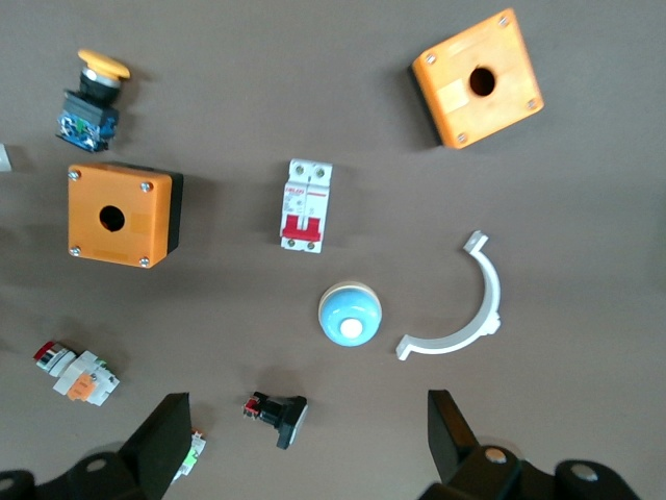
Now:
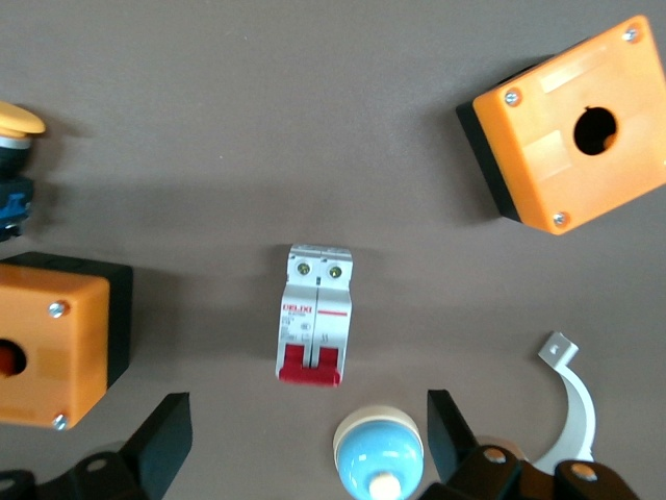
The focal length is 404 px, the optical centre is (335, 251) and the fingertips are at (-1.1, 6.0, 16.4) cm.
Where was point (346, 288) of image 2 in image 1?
[327, 184]
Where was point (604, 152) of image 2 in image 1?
[488, 95]
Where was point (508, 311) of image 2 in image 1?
[442, 214]
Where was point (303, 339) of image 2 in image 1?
[298, 211]
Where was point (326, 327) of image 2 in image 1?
[312, 204]
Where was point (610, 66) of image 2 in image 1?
[490, 40]
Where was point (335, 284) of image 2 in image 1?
[320, 182]
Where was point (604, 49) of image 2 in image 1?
[486, 30]
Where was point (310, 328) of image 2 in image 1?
[302, 204]
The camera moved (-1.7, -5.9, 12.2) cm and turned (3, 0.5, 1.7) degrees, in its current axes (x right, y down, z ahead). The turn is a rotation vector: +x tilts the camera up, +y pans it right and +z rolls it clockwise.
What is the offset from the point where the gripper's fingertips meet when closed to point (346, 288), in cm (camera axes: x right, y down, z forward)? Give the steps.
Match in image 1: (327, 184)
Lens distortion: small
Without the rotation = (327, 184) rotated by (-3, -0.5, -1.7) degrees = (322, 206)
Disparity in y = 206 − 288 = -82 px
Pixels from centre = 206 − 251 = -45 px
Depth = (focal length × move down − pixels from centre × move ahead) / disparity = (404 × (-5.9) − (-45) × 12.2) / (-82) = (-2383.6 − (-549)) / (-82) = -1834.6 / (-82) = 22.4 cm
Right of the camera = (x − centre x) × depth / focal length = (346 − 335) × 22.4 / 404 = 0.6 cm
Down from the camera = (y − centre y) × depth / focal length = (288 − 251) × 22.4 / 404 = 2.1 cm
Offset = (right, down, depth) − fingertips = (0.6, 2.1, 22.4) − (-1.1, 6.0, 16.4) = (1.7, -3.9, 6.0) cm
Between the fingers? no
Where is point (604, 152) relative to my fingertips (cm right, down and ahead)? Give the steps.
Match in image 1: (488, 95)
Lens distortion: small
Without the rotation = (488, 95) rotated by (-3, -0.5, -1.7) degrees = (477, 115)
Disparity in x = 477 − 604 = -127 px
Pixels from centre = 477 − 335 = 142 px
Depth = (focal length × move right − pixels from centre × move ahead) / disparity = (404 × (-1.7) − 142 × 12.2) / (-127) = (-686.8 − 1732.4) / (-127) = -2419.2 / (-127) = 19.0 cm
Right of the camera ≈ 12.8 cm
Down from the camera ≈ -4.7 cm
Offset = (right, down, depth) − fingertips = (12.8, -4.7, 19.0) − (-1.1, 6.0, 16.4) = (13.9, -10.7, 2.6) cm
Between the fingers? no
